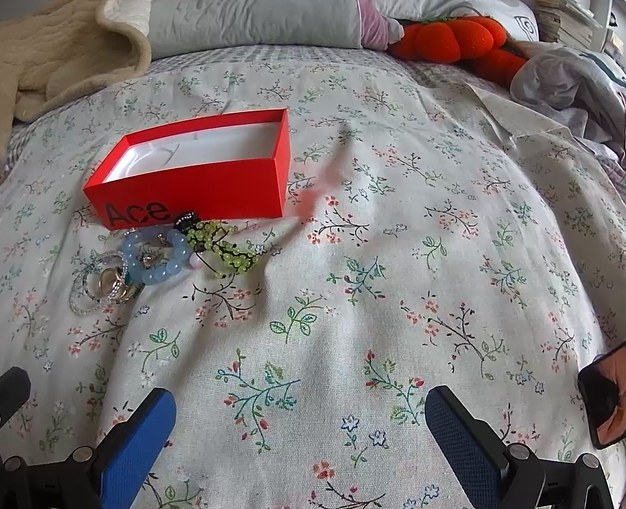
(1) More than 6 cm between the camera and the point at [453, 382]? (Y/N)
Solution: Y
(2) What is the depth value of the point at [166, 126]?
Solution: approx. 26.1 cm
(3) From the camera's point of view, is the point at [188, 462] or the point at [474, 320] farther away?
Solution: the point at [474, 320]
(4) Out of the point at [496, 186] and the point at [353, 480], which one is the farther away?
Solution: the point at [496, 186]
